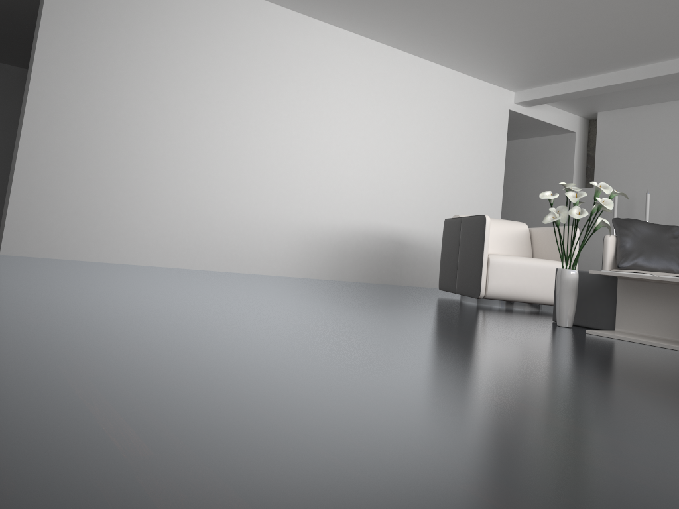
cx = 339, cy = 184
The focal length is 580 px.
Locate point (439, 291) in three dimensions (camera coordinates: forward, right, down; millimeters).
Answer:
(5809, 993, 1063)

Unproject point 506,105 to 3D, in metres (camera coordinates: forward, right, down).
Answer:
(7.24, 2.08, -0.98)

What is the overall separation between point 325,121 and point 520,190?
163 inches

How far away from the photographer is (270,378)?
118 centimetres

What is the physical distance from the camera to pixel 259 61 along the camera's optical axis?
533cm

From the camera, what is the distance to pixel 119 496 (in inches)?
22.9

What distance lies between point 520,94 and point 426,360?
621 cm

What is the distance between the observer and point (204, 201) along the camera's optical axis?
4.98m

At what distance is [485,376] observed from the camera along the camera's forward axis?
1455 millimetres

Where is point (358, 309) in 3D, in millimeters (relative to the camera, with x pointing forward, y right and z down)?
(2872, 93, 617)

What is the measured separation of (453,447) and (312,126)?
192 inches

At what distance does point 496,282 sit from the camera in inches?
165

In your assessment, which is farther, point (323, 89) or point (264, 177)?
point (323, 89)

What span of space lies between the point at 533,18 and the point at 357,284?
2855 mm

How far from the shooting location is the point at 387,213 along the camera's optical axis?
20.0ft

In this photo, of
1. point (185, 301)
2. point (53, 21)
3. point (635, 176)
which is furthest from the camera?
point (635, 176)

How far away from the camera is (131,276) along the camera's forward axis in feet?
11.4

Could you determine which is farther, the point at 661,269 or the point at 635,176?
the point at 635,176

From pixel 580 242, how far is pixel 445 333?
6128mm

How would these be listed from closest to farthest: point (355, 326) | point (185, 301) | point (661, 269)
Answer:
point (355, 326), point (185, 301), point (661, 269)

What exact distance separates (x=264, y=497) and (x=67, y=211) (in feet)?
13.9

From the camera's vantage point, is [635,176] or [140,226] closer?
[140,226]

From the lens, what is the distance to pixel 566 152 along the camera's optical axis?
8.12 meters
